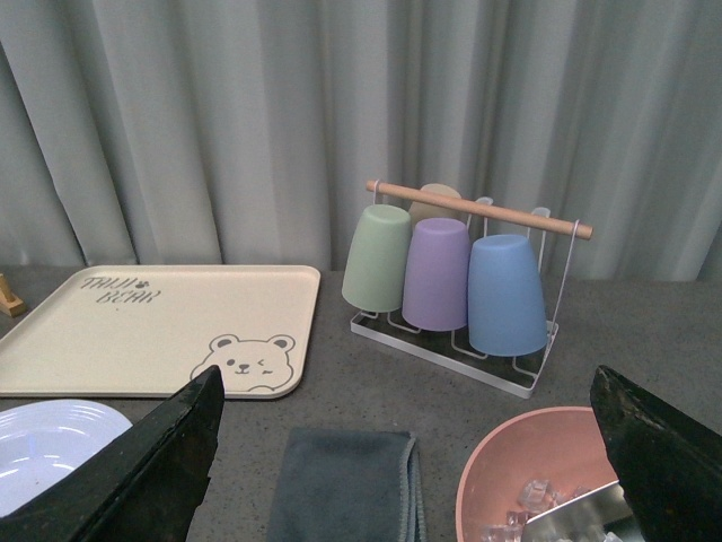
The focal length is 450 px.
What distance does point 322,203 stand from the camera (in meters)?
0.682

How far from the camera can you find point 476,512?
304 millimetres

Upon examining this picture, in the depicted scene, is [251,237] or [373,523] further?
[251,237]

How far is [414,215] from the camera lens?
20.82 inches

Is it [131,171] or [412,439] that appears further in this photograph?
[131,171]

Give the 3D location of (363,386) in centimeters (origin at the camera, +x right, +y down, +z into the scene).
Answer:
(0.2, 12.1, 49.3)

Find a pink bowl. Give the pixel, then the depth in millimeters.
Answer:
(542, 475), 344 millimeters

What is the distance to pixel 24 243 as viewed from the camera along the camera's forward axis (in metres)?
0.723

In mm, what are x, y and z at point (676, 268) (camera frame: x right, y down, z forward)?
(489, -13, 691)

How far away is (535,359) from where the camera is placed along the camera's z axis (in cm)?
51.1

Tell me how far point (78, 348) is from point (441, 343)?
45.0 centimetres

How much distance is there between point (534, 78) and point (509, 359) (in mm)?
365

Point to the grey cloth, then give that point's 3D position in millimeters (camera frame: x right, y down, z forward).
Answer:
[344,484], at (-14, 176, 378)

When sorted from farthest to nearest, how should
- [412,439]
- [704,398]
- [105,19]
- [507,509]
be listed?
[105,19] → [704,398] → [412,439] → [507,509]

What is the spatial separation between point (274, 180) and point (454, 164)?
10.10 inches

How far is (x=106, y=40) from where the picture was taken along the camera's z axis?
53.5cm

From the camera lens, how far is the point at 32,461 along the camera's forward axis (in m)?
0.402

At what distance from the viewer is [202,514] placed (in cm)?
36.8

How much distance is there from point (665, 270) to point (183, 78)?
0.765m
